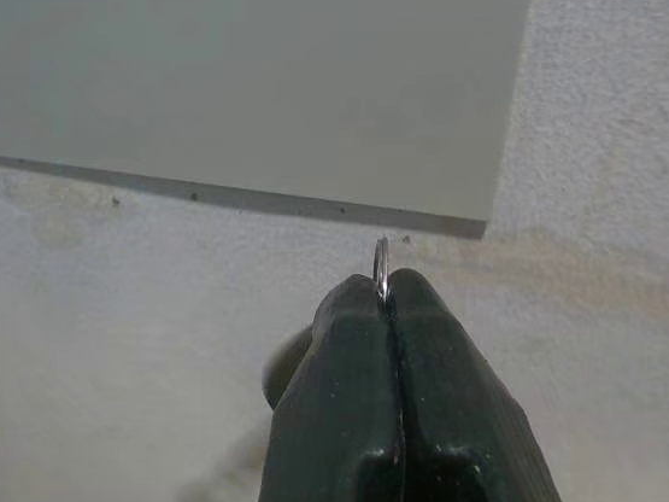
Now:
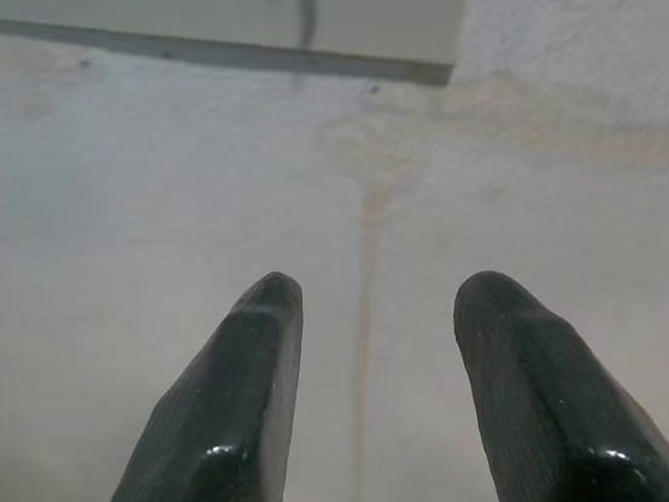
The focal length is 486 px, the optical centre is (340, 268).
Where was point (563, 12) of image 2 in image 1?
[604, 176]
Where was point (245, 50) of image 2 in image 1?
[273, 196]
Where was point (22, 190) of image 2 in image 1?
[49, 311]
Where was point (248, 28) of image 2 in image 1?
[277, 178]
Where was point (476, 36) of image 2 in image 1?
[512, 195]
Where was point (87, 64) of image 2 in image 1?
[118, 203]
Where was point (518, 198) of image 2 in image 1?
[560, 350]
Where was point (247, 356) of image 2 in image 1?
on the gripper
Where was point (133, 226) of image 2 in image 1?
[156, 352]
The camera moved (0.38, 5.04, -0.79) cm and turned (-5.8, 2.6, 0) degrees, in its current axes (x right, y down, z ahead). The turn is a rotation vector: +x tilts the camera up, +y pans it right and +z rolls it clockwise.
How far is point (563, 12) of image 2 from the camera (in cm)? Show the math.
In image 1: (604, 176)
Lens distortion: small
With the camera's turn undone = (604, 176) rotated by (5.8, -2.6, 0) degrees = (582, 127)
Shift in y = 127 - 12 = 115 px
Pixels from centre = 127 - 268 = -141 px
Depth = (focal length × move down - pixels from centre × move ahead) / shift = (486 × 5.04 - (-141) × (-0.79)) / 115 = (2449.44 - 111.39) / 115 = 2338.05 / 115 = 20.3 cm
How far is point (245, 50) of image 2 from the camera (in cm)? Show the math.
In image 1: (273, 196)
Lens distortion: small
With the camera's turn undone = (273, 196) rotated by (5.8, -2.6, 0) degrees = (249, 144)
Shift in y = 144 - 50 = 94 px
Pixels from centre = 144 - 268 = -124 px
Depth = (focal length × move down - pixels from centre × move ahead) / shift = (486 × 5.04 - (-124) × (-0.79)) / 94 = (2449.44 - 97.96) / 94 = 2351.48 / 94 = 25.0 cm
